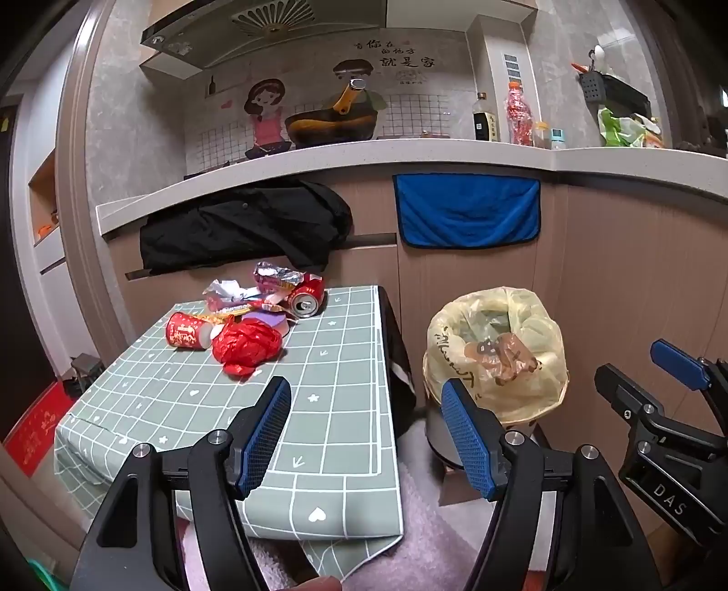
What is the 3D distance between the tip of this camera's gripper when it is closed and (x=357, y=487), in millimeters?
158

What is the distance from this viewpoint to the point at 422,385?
78.0cm

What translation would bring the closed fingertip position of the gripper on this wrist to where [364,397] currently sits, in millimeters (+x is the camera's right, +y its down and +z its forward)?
(0, 76, 202)

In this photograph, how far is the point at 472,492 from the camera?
56.1 cm

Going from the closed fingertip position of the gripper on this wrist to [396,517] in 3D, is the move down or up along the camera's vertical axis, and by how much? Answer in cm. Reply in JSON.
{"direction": "down", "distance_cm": 14.5}

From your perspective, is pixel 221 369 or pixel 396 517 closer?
pixel 396 517

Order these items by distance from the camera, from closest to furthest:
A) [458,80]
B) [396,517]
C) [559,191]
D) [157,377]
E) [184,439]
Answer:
[396,517] < [184,439] < [157,377] < [559,191] < [458,80]

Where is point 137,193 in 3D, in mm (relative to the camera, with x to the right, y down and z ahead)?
(-887, -442, 753)

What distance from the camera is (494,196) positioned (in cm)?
55.5

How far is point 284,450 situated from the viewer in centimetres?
26.1

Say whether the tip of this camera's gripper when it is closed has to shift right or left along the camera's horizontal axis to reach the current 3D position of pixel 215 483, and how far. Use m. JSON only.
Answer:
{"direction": "left", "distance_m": 0.038}

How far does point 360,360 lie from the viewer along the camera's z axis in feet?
1.315

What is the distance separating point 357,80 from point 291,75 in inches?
28.83

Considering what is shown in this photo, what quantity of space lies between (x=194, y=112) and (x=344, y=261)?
1.187 m

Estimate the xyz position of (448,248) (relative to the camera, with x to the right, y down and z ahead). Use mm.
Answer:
(193, -136, 620)

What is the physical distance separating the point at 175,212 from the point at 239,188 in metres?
0.223

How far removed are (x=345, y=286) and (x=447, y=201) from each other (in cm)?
31.1

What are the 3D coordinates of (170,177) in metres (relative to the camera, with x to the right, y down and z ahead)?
(-0.884, -0.591, 0.945)

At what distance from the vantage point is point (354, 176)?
1.848 feet

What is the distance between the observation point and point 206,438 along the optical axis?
7.1 cm

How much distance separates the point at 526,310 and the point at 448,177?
1.072 ft

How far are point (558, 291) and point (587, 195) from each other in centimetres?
26.9

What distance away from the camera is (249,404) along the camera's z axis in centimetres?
32.5

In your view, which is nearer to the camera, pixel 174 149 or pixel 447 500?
pixel 447 500

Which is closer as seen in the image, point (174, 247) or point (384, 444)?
point (384, 444)

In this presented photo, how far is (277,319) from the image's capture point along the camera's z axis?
475 millimetres

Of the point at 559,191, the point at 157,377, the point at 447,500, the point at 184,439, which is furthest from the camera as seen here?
the point at 447,500
